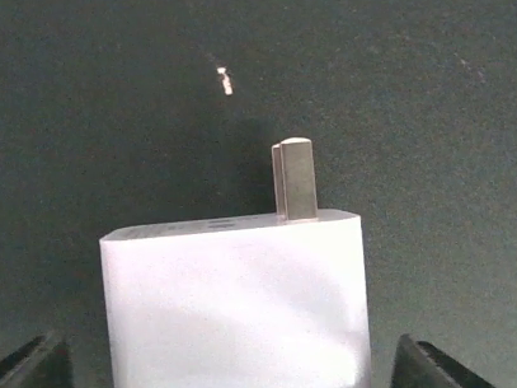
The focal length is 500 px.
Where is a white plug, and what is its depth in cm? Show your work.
Pixel: (238, 326)
Endpoints: (110, 333), (366, 309)
Apparent span = √((366 - 110)² + (333 - 309)²) = 257 px
Real span ≈ 4.8 cm
Distance = focal length × real span / apparent span = 500 × 4.8 / 257 = 9.3 cm
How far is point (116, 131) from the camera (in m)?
0.117
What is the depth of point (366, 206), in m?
0.120
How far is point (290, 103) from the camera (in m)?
0.118
